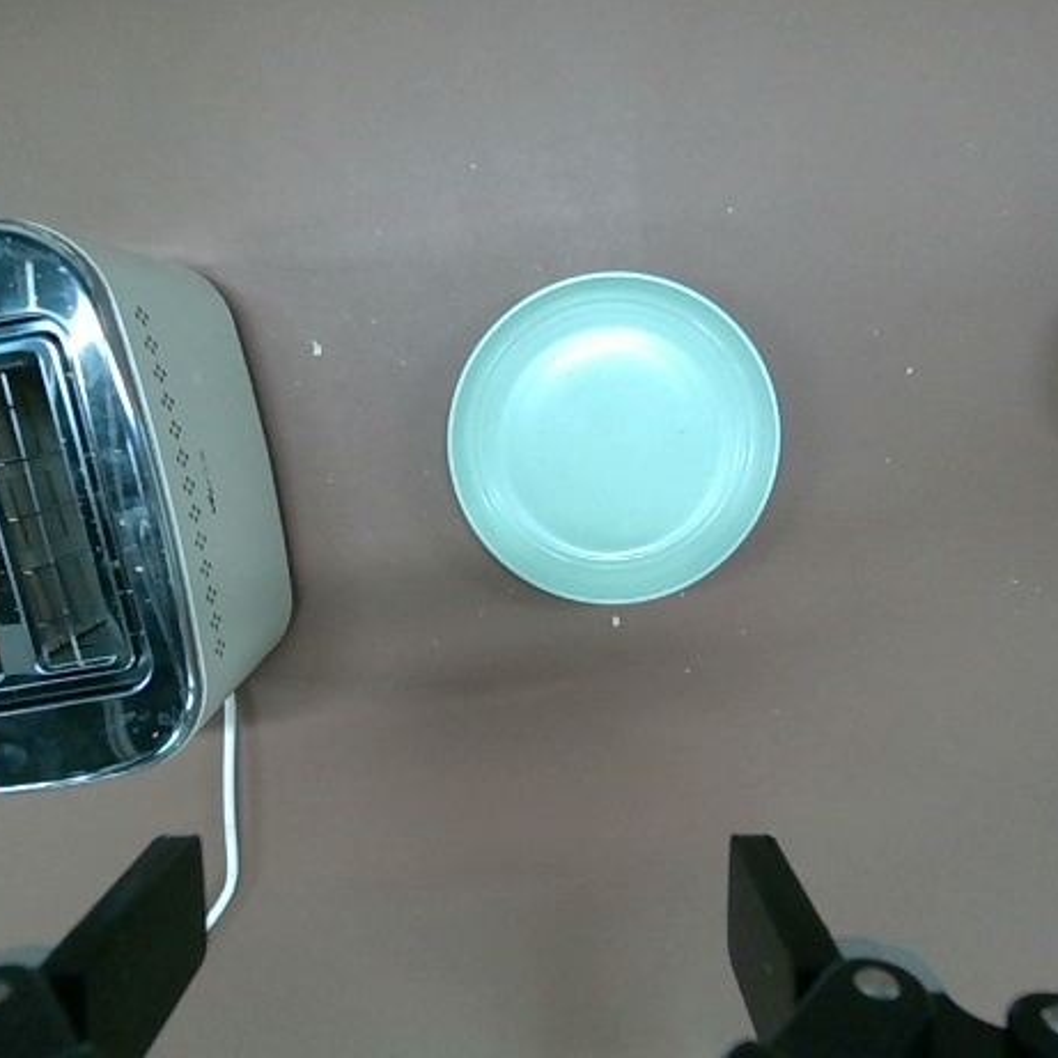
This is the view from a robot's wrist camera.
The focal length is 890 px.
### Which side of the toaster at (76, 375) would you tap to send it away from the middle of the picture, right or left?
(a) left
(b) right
b

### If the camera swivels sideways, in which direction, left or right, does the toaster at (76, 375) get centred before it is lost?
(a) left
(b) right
a

